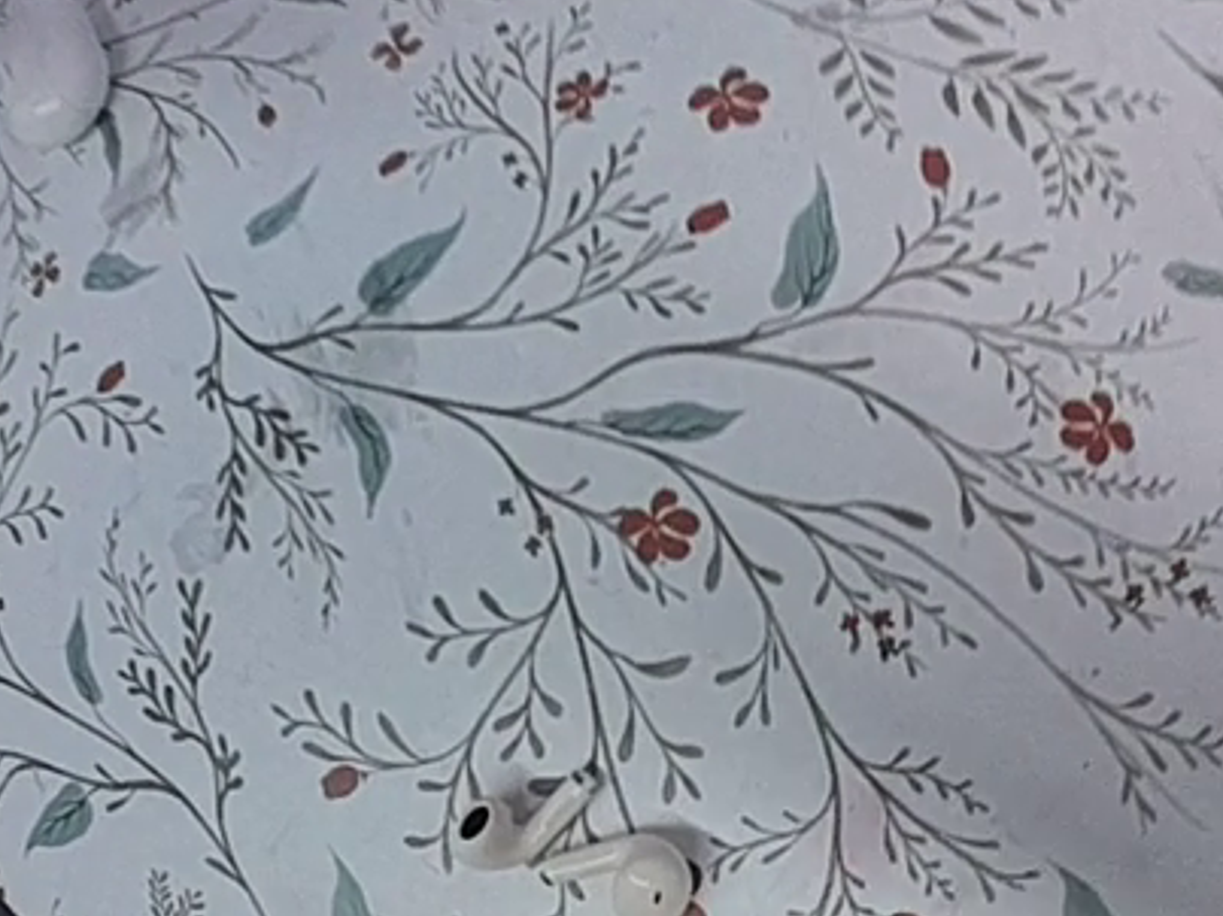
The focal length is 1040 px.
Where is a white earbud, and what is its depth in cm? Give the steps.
Location: (653, 887)
Edges: (586, 848), (686, 905)
Size in pixels = sqrt((686 - 586)^2 + (905 - 848)^2) = 115 px
Physical size ≈ 2.3 cm
Distance = focal length * physical size / size in pixels = 1040 * 2.3 / 115 = 20.8 cm
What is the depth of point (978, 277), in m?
0.188
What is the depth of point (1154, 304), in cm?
17.4
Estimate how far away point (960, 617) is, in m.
0.182
